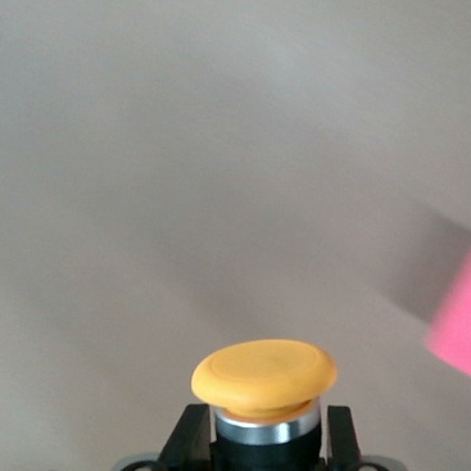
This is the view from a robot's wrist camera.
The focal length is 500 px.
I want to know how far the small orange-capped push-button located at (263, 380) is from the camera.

0.123 meters

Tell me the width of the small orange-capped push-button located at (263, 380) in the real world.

0.036 meters

